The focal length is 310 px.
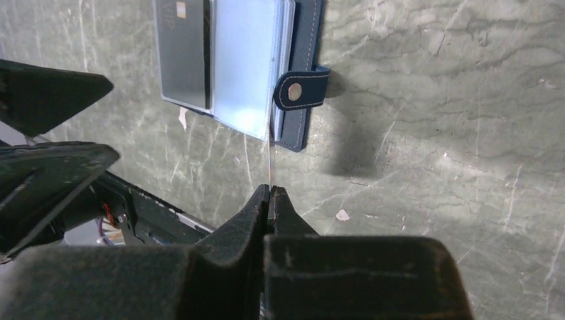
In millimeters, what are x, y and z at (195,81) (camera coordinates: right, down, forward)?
(-72, -65, 254)

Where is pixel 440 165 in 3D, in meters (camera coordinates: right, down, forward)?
(0.089, 0.003, 0.172)

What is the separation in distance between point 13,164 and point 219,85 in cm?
13.4

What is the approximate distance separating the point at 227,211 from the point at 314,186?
11.4cm

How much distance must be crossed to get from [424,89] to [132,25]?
0.903ft

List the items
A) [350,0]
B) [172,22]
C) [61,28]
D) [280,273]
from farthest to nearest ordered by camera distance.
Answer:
[61,28] > [172,22] > [350,0] > [280,273]

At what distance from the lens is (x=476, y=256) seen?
0.177m

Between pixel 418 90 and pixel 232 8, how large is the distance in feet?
0.427

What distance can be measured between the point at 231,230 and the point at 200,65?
0.188m

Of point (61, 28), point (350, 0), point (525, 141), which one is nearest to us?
point (525, 141)

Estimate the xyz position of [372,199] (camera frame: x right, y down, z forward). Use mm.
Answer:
(60, 26, 205)

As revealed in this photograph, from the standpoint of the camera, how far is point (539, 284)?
6.38 inches

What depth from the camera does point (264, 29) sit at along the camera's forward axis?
19.2cm

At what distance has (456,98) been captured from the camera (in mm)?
156

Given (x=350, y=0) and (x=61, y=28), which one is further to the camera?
(x=61, y=28)

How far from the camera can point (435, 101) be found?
16.2cm

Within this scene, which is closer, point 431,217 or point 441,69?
point 441,69

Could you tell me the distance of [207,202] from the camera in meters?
0.322

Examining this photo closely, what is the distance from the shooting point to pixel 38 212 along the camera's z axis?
174 mm

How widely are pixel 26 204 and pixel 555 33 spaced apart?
0.269 m

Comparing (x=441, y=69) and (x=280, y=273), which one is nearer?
(x=280, y=273)

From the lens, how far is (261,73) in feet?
0.675

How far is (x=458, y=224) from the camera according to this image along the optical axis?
0.177m
